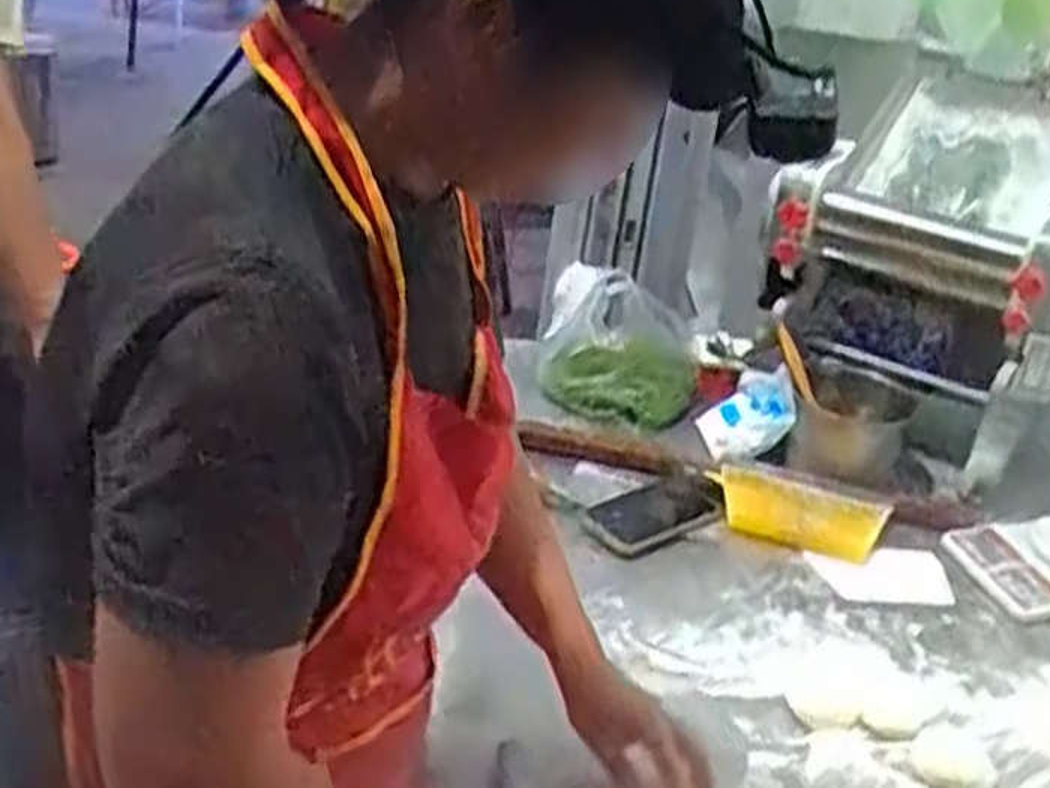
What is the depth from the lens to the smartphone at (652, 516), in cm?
130.8
